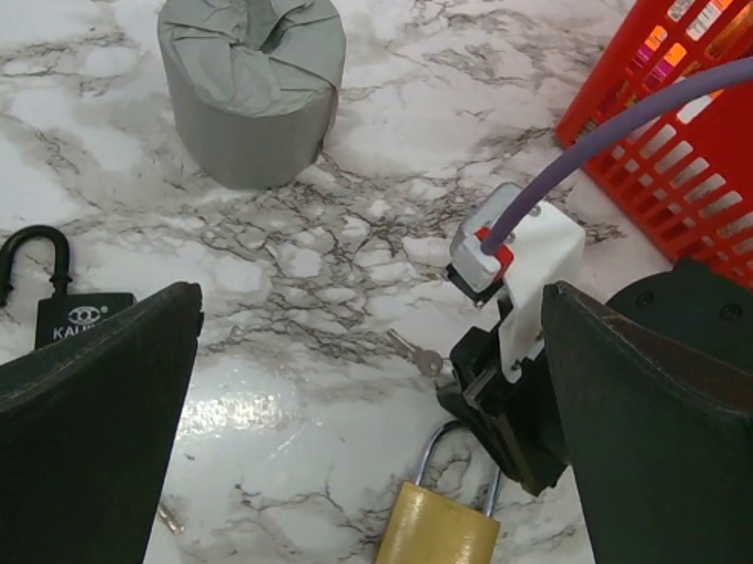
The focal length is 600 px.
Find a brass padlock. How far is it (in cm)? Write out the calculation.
Pixel: (440, 540)
Endpoints: (400, 491), (499, 524)
Apparent span = √((499 − 400)² + (524 − 491)²) = 104 px
Physical span ≈ 6.4 cm
Distance from the camera = focal length × physical span / apparent span = 600 × 6.4 / 104 = 36.9 cm
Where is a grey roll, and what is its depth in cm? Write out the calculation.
Pixel: (253, 42)
Endpoints: (170, 88), (346, 52)
Apparent span = √((346 − 170)² + (88 − 52)²) = 180 px
Physical span ≈ 10.4 cm
Distance from the camera = focal length × physical span / apparent span = 600 × 10.4 / 180 = 34.7 cm
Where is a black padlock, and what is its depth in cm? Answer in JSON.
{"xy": [65, 314], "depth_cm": 34.4}
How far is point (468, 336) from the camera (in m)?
0.294
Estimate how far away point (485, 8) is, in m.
0.541
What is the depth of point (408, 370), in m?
0.403
